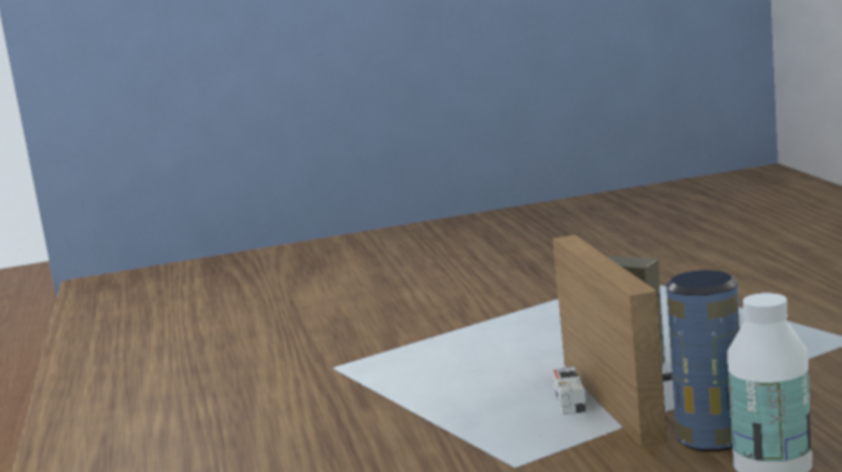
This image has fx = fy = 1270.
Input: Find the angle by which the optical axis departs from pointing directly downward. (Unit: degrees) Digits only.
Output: 76
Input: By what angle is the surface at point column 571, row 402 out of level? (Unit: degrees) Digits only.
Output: 90
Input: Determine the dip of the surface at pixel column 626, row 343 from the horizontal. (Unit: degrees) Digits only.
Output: 90
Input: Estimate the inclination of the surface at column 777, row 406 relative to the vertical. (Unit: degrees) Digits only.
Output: 0
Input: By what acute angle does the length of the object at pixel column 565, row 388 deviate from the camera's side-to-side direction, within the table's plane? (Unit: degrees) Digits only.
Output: 89
